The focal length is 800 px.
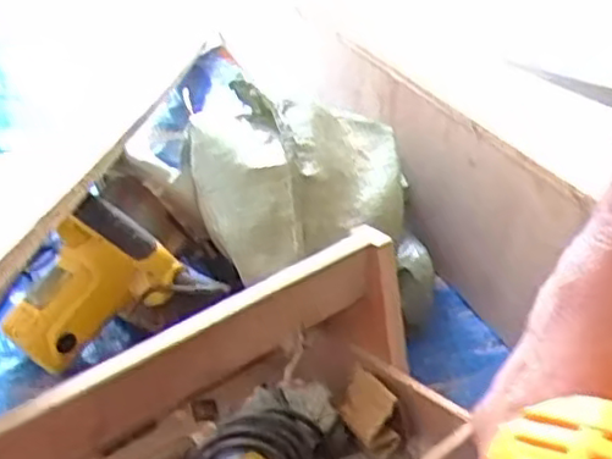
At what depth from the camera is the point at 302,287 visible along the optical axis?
630 millimetres

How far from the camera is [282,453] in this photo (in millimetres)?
633

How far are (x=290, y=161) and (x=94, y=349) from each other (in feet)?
1.045

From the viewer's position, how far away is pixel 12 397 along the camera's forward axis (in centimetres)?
79.7

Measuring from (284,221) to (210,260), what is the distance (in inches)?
6.89

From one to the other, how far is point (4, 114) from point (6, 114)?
0.019 metres

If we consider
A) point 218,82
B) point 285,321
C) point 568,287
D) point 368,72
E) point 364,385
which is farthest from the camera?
point 218,82

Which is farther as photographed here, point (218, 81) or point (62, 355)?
point (218, 81)

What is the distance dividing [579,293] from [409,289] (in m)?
0.561

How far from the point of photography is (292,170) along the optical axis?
2.371 ft

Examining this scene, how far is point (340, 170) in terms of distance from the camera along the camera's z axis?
0.767 meters

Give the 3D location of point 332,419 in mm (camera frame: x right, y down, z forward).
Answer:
(24, 169, 713)

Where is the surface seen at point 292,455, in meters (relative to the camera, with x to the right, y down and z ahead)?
(-0.011, 0.180, 0.635)

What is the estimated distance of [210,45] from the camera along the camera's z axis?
1687mm

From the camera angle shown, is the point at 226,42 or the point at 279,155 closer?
the point at 279,155

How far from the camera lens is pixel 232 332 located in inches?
23.36

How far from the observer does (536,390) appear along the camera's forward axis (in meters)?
0.281

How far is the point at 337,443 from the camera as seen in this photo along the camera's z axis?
0.721 metres

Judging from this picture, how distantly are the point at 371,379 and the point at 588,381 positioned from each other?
437mm

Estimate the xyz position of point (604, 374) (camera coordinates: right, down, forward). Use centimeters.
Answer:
(9.7, 4.7, 26.5)

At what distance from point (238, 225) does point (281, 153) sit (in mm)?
83

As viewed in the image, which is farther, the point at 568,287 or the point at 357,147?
the point at 357,147

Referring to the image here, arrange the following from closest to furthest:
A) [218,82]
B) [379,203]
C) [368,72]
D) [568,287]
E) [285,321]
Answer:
[568,287]
[285,321]
[379,203]
[368,72]
[218,82]
